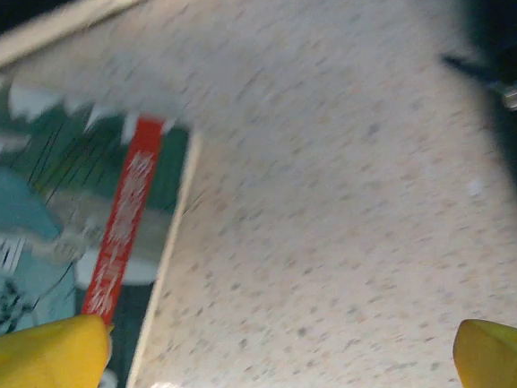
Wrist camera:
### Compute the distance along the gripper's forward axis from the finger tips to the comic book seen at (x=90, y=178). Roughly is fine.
About 6 centimetres

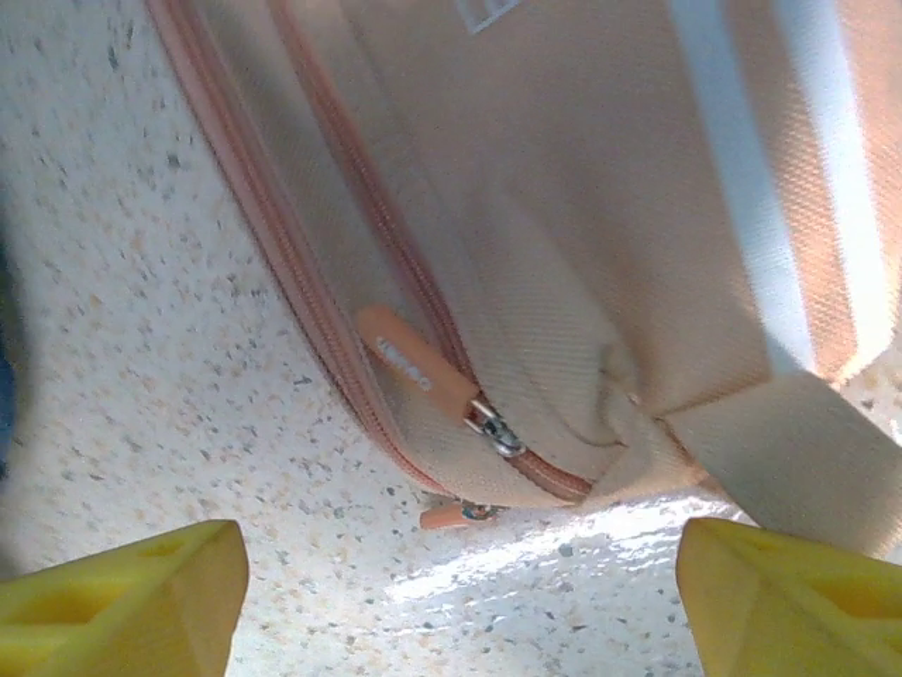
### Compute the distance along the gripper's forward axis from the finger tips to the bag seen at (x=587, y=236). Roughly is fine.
About 5 centimetres

